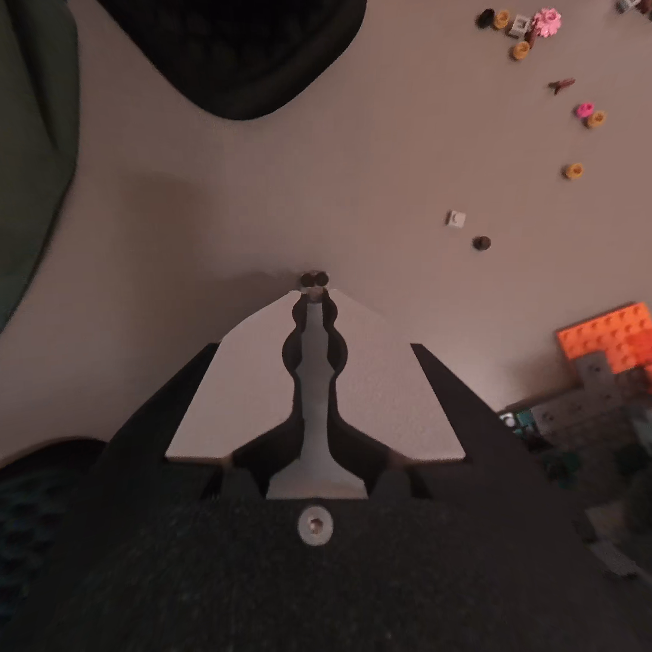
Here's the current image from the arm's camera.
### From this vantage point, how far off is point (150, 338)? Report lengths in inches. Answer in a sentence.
The depth of point (150, 338) is 7.0 inches.

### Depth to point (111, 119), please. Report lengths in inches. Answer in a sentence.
The distance from the camera to point (111, 119) comes out to 6.8 inches.

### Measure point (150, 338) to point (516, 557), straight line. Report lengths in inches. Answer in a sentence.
The estimated distance from point (516, 557) to point (150, 338) is 7.5 inches.

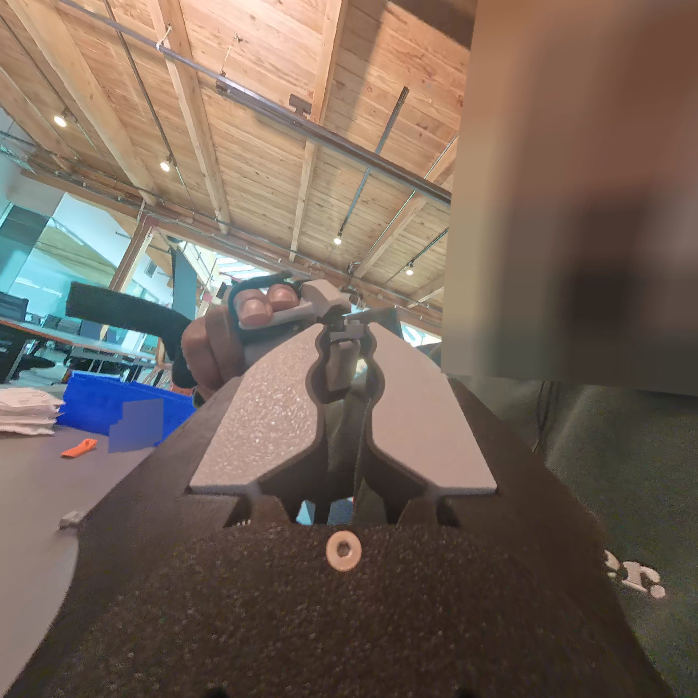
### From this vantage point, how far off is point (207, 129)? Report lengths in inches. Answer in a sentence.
The depth of point (207, 129) is 131.5 inches.

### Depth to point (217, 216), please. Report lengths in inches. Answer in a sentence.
The distance from the camera to point (217, 216) comes out to 182.4 inches.

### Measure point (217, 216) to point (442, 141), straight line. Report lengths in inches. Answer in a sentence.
The estimated distance from point (442, 141) to point (217, 216) is 138.7 inches.

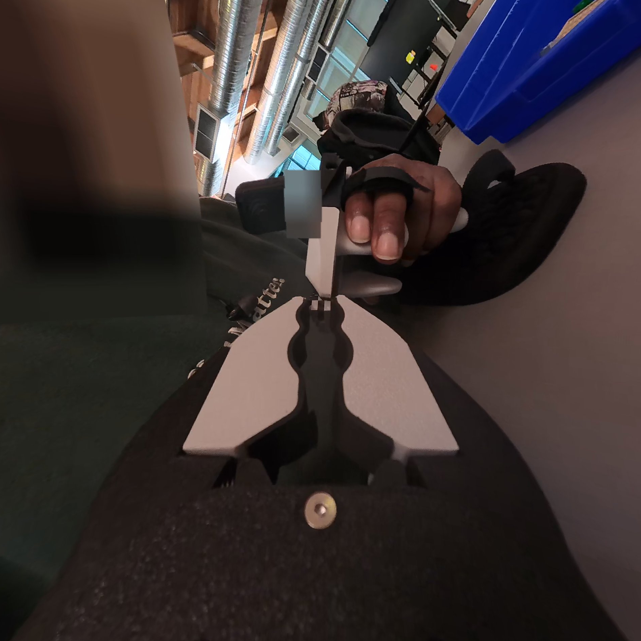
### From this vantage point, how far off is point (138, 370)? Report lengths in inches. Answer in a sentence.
The depth of point (138, 370) is 7.9 inches.

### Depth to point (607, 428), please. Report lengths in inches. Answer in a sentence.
The distance from the camera to point (607, 428) comes out to 4.2 inches.

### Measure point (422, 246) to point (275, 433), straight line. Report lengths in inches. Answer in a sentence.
The estimated distance from point (275, 433) to point (422, 246) is 7.0 inches.

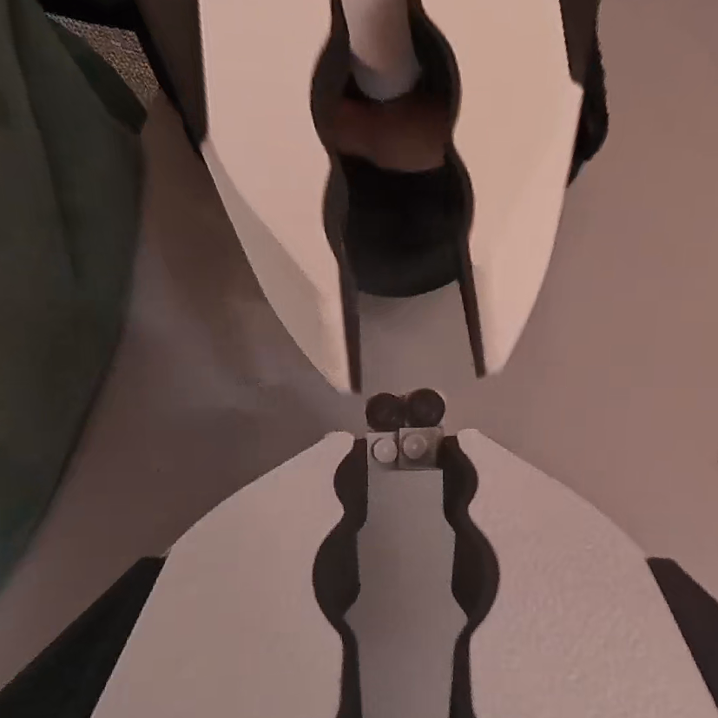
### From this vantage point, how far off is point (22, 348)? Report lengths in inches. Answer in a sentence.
The depth of point (22, 348) is 9.9 inches.

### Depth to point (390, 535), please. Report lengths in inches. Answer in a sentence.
The distance from the camera to point (390, 535) comes out to 9.7 inches.

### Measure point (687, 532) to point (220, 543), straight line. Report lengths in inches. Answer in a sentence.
The estimated distance from point (220, 543) to point (687, 532) is 7.6 inches.

